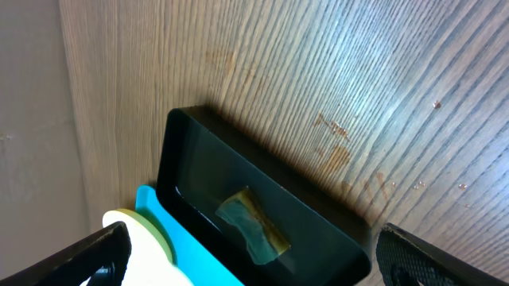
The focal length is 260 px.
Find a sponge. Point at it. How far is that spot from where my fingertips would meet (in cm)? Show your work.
Where the fingertips would meet: pixel (251, 236), depth ≈ 9.5 cm
Sponge: pixel (250, 225), depth ≈ 32.1 cm
Ahead = object depth − fingertip depth = 32.1 − 9.5 = 22.6 cm
Right of the fingertips ≈ -0.1 cm
Down from the fingertips ≈ 6.9 cm
Total distance = √(ahead² + right² + down²) = √(22.6² + (-0.1)² + 6.9²) = 23.6 cm
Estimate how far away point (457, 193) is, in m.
0.206
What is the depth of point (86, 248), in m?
0.071
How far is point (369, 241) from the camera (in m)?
0.240
